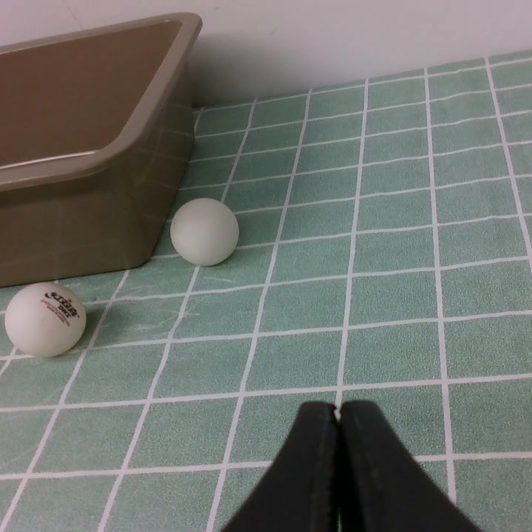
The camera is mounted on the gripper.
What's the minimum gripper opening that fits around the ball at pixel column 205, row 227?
Close to 3.9 cm.
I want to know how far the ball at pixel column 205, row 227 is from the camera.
That's 38.0 cm.
